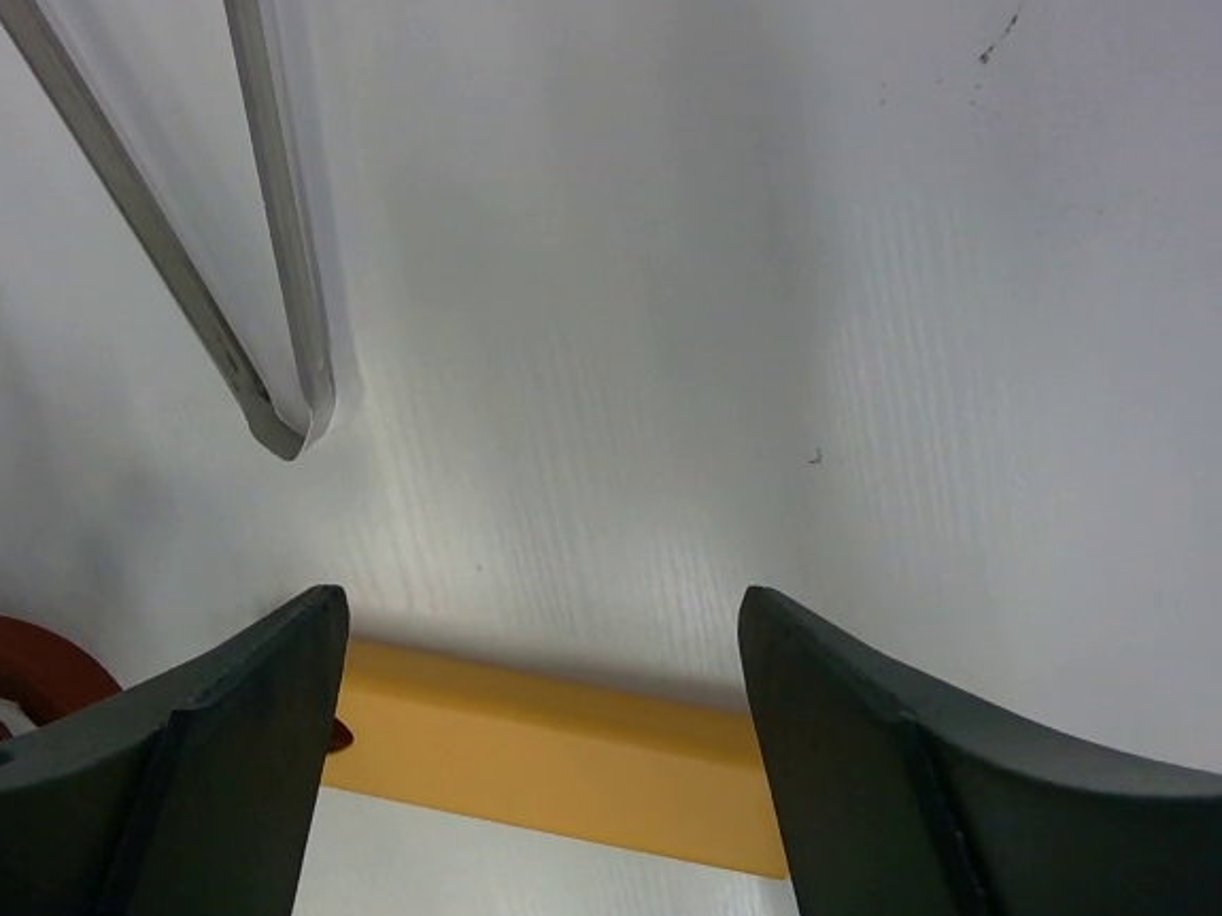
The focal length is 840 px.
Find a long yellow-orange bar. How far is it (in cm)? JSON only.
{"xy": [464, 738], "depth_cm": 28.0}
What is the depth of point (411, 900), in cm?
33.7
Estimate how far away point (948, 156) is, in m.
0.235
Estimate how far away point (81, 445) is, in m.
0.294
